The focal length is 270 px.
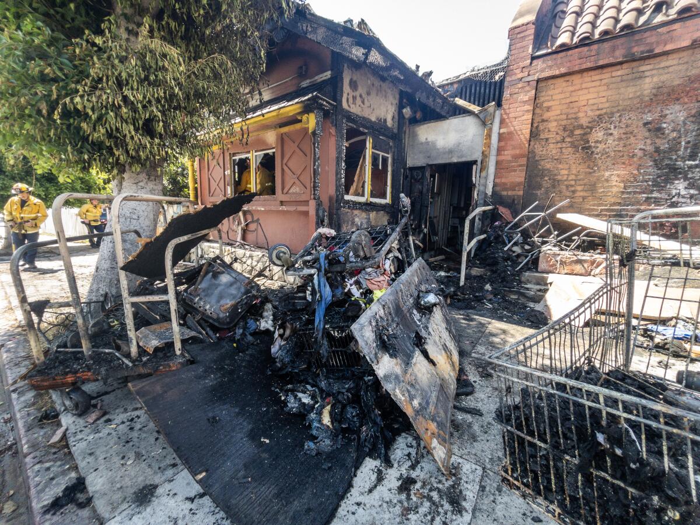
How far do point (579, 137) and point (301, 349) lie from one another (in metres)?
6.93

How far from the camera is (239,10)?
341cm

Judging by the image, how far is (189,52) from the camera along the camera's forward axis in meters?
3.64

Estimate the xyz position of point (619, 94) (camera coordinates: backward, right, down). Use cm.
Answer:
(-531, 525, -326)

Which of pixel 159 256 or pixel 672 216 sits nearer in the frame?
pixel 159 256

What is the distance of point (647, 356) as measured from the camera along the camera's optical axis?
10.6 feet

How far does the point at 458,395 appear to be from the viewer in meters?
2.61

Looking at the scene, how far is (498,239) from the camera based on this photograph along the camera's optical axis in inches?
249

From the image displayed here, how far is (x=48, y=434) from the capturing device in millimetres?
2154

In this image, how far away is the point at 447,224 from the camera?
32.0ft

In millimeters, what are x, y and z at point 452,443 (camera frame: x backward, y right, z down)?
(-2074, 782, 1376)

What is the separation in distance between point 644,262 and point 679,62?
234 inches

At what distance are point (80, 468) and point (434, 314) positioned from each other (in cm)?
307

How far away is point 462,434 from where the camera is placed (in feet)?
7.06

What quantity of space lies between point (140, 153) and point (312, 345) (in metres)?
3.17

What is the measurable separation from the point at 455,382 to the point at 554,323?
40.4 inches

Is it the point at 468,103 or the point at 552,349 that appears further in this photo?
the point at 468,103

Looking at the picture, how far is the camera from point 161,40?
327cm

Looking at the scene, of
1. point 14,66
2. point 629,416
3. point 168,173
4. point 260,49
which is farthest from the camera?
point 168,173

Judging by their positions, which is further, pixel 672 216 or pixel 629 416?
pixel 672 216

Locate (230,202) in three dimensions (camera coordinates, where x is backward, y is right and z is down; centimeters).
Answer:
(-284, -124, -63)

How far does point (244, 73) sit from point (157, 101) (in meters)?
1.55

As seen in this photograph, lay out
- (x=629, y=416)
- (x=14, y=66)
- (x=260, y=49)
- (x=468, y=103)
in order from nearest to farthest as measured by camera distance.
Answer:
(x=629, y=416) < (x=14, y=66) < (x=260, y=49) < (x=468, y=103)
